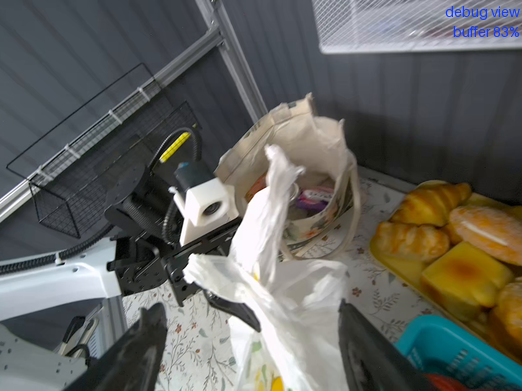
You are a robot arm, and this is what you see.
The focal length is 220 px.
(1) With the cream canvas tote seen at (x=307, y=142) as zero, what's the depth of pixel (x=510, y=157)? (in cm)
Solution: -15.5 cm
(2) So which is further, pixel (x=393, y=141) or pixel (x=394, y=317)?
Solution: pixel (x=393, y=141)
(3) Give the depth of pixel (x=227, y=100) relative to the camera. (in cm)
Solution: 72.1 cm
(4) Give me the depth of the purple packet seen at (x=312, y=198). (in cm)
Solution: 44.4 cm
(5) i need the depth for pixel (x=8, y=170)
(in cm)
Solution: 46.2 cm
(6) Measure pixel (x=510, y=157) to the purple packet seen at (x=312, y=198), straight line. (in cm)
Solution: 30.9 cm
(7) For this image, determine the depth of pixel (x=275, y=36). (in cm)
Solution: 52.3 cm
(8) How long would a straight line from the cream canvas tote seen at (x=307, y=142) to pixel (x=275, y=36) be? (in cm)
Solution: 25.3 cm
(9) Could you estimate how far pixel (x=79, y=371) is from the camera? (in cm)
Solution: 39.6 cm
